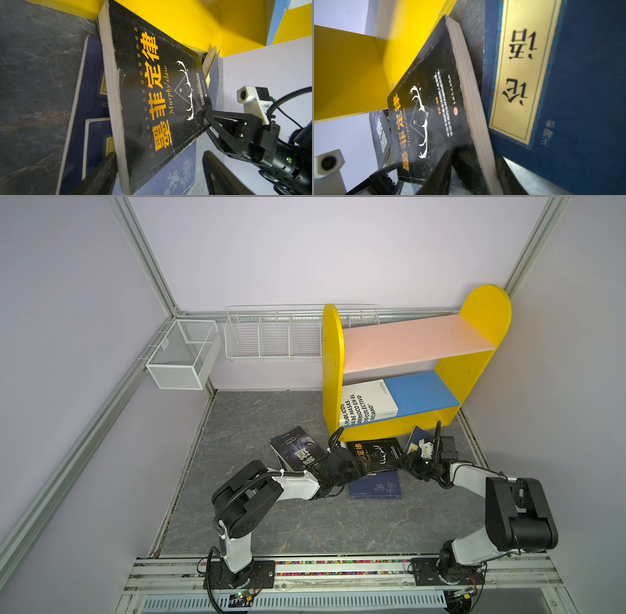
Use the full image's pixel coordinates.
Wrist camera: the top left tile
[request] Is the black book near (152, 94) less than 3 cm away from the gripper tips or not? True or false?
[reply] False.
